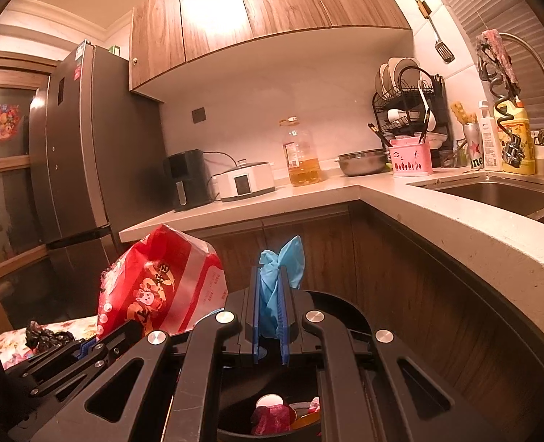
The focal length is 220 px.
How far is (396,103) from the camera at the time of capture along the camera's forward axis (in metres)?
0.865

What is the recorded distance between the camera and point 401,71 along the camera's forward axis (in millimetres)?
700

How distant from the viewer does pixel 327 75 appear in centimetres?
109.4

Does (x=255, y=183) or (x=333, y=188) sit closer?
(x=333, y=188)

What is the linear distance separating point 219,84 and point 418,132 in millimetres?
1140

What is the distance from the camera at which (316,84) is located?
3.668ft

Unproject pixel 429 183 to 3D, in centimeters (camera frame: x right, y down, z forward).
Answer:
(45.5, -10.7, 52.6)

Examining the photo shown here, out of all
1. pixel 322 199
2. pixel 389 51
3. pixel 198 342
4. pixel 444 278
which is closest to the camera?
pixel 198 342

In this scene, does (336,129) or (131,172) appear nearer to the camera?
(131,172)

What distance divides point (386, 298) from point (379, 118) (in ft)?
3.335

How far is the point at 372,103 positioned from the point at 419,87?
47.9 centimetres

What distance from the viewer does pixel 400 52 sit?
33.72 inches

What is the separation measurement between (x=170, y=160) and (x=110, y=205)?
16.06 inches

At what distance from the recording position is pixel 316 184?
934 mm

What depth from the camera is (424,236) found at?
0.908 ft

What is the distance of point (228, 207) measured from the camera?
78.9cm

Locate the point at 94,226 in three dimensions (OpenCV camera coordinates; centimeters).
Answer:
(-71.7, 2.2, 69.9)

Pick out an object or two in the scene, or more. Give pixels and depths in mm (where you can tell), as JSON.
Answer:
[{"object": "wooden counter", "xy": [414, 207], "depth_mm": 301}, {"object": "crumpled blue glove", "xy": [270, 284]}, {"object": "bin", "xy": [345, 309], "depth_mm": 249}, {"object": "sink", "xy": [494, 193]}]
